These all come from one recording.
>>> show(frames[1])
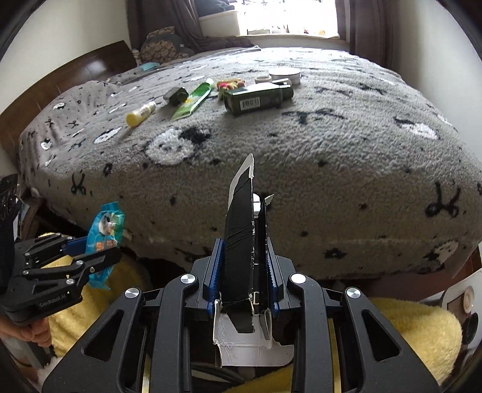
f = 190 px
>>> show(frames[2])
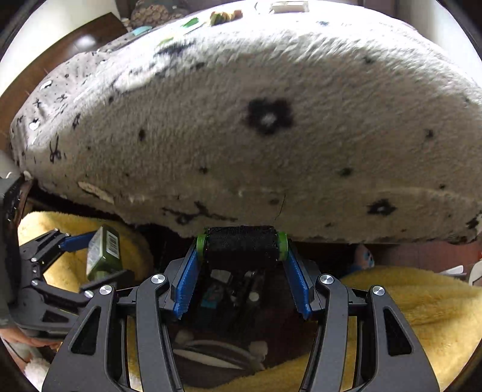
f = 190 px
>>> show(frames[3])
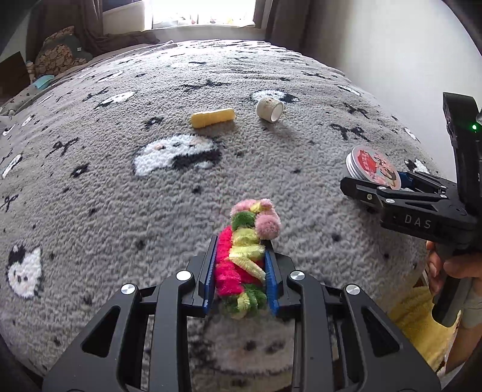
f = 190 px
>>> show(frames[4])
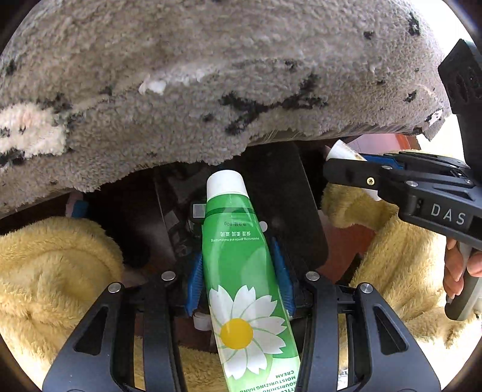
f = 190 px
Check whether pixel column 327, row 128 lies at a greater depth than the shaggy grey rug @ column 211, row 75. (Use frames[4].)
yes

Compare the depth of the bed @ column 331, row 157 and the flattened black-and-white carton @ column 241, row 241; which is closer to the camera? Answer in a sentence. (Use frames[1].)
Comparing how far the bed @ column 331, row 157 and the flattened black-and-white carton @ column 241, row 241 are from the camera, the nearer is the flattened black-and-white carton.

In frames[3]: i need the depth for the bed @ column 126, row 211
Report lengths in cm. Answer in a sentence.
Seen from the camera, the bed @ column 126, row 211 lies at a depth of 13.7 centimeters.

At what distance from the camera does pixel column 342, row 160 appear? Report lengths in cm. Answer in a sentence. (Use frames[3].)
The camera sees pixel column 342, row 160 at a depth of 20.6 centimeters.

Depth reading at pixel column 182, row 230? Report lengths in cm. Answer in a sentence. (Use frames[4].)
Along the camera's viewing axis, pixel column 182, row 230 is 19.2 centimeters out.

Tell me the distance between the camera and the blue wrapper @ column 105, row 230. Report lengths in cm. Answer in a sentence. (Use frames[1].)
The distance from the camera to the blue wrapper @ column 105, row 230 comes out to 15.7 centimeters.

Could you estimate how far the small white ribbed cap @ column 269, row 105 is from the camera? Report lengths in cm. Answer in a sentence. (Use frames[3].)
From the look of it, the small white ribbed cap @ column 269, row 105 is 22.3 centimeters from the camera.

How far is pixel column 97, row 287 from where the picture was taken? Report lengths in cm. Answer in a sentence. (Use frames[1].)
Looking through the camera, pixel column 97, row 287 is about 13.2 centimeters away.

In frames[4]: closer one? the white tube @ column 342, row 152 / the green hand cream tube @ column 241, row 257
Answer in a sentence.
Between the white tube @ column 342, row 152 and the green hand cream tube @ column 241, row 257, the one that comes first in depth is the green hand cream tube.

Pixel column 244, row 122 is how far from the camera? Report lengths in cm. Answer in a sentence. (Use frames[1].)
The distance from the camera to pixel column 244, row 122 comes out to 21.9 centimeters.

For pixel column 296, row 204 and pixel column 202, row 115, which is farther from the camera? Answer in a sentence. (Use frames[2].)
Checking pixel column 296, row 204 against pixel column 202, row 115, the farther from the camera turns out to be pixel column 296, row 204.

